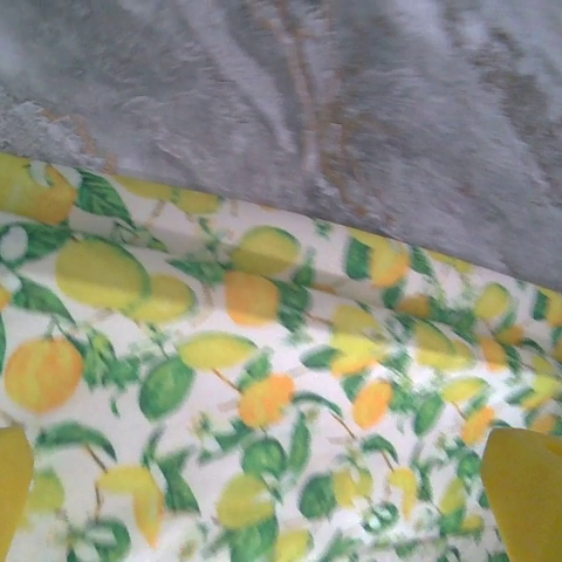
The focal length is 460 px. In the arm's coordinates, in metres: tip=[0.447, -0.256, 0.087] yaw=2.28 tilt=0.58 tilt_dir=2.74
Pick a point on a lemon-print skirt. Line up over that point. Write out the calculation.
Lemon-print skirt: at (239, 381)
Spot straight below the gripper: (159, 361)
Gap right in the picture: about 0.029 m
Gap up in the picture: about -0.014 m
Picture right, in the arm's axes = (cos(yaw), sin(yaw)) = (cos(2.28), sin(2.28)) = (-0.651, 0.759)
Picture up, in the arm's axes = (-sin(yaw), cos(yaw)) = (-0.759, -0.651)
Move = gap right * picture right + gap up * picture up = 0.029 * (-0.651, 0.759) + (-0.014) * (-0.759, -0.651) = (-0.008, 0.031) m
Goal = tip + move = (0.447, -0.256) + (-0.008, 0.031) = (0.439, -0.225) m
Distance to move = sqrt((-0.008)^2 + 0.031^2) = 0.032 m
Already lined up (within 0.02 m)? 0.032 >= 0.02, so no
